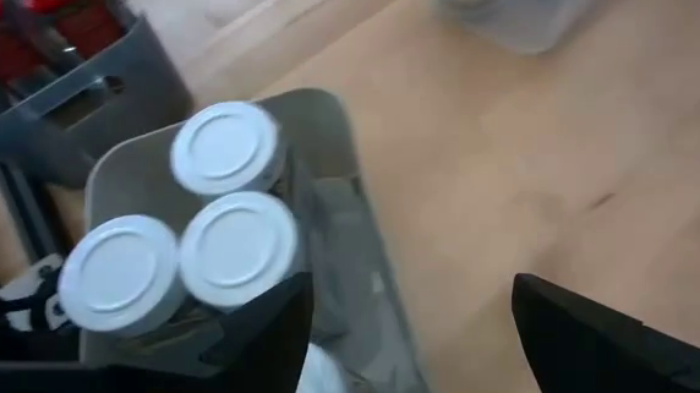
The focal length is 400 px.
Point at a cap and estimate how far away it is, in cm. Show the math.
Position in the image: (122, 293)
Opposite edges: (58, 287), (177, 268)
Apparent span = √((177 − 58)² + (287 − 268)²) = 121 px
Actual span ≈ 4.4 cm
Distance = focal length × actual span / apparent span = 400 × 4.4 / 121 = 14.5 cm
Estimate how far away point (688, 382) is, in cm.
5.4
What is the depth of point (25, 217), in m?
0.288
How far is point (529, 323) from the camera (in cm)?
9.4
